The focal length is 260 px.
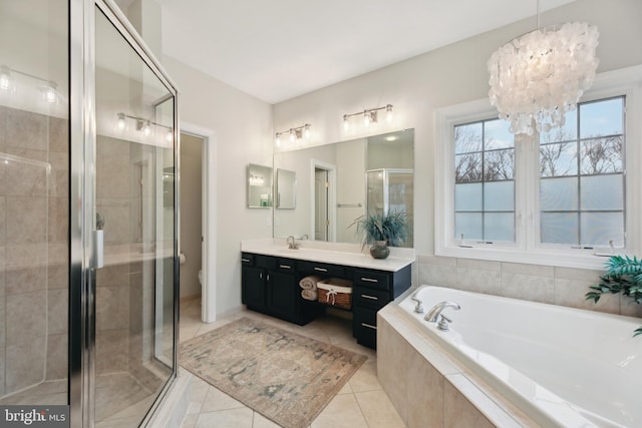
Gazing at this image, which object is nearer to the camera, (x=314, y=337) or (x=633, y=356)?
(x=633, y=356)

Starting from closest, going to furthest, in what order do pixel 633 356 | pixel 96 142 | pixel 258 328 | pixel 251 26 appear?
pixel 96 142 < pixel 633 356 < pixel 251 26 < pixel 258 328

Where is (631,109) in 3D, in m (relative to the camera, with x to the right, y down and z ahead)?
(2.18, -0.73, 1.79)

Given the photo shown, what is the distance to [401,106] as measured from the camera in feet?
8.66

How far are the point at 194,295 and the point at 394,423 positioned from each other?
10.5 feet

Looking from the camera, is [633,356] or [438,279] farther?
[438,279]

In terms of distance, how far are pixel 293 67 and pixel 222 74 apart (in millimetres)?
824

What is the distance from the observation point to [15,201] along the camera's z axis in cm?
140

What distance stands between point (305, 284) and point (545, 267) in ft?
6.73

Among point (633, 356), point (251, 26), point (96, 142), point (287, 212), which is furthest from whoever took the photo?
point (287, 212)

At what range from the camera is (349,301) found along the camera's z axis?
2400mm

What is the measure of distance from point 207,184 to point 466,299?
2.80 meters

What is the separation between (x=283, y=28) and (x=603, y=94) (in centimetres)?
251

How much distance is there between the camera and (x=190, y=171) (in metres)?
3.80

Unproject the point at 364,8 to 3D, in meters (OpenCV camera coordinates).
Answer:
(0.33, -1.57, 1.94)

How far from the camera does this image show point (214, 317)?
2.86 meters

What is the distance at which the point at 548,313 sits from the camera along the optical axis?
1.80 m

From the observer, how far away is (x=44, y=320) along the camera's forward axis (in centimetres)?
148

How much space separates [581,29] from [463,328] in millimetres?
2005

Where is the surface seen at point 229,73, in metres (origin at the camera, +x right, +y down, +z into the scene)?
(-1.03, -1.57, 2.86)

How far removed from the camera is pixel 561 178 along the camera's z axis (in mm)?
2023

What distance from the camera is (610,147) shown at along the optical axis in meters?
1.88
